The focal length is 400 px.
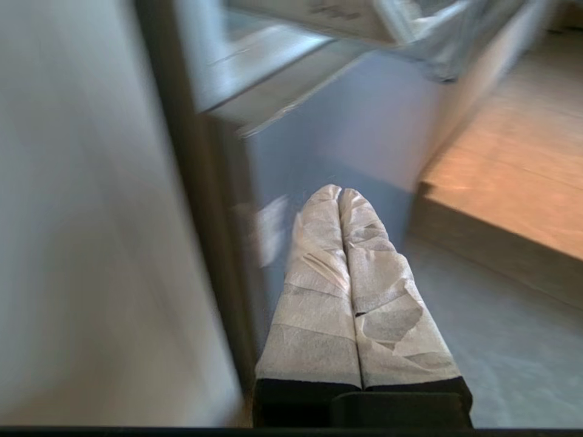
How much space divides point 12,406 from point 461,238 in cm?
122.5

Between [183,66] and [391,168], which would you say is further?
[391,168]

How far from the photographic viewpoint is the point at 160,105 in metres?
0.383

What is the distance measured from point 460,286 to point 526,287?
19.7 centimetres

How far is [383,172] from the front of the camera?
2.441 feet

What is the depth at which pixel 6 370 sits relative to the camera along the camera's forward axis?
1.190 ft

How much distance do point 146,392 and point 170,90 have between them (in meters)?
0.408

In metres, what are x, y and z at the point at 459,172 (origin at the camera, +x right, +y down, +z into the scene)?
(0.635, -0.178, 1.518)

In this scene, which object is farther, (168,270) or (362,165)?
(362,165)

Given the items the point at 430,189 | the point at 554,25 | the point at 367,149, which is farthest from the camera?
the point at 554,25

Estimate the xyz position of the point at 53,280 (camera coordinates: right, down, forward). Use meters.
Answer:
(-0.214, 0.056, 0.364)

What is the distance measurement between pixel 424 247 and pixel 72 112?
3.707ft

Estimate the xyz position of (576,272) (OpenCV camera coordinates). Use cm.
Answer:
(86.0, 16.5, 119.5)

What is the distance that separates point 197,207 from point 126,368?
0.217 m

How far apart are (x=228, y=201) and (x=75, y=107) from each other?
8.01 inches

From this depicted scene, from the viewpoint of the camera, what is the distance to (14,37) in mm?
265

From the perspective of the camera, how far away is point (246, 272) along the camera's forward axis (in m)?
0.566

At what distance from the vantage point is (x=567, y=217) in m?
1.355

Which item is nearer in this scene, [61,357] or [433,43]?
[433,43]

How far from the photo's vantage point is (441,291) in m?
1.156

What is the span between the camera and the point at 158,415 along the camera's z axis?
60.7cm

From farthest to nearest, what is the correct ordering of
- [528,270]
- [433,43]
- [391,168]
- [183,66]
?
[528,270]
[391,168]
[183,66]
[433,43]

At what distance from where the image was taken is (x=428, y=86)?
0.770 metres
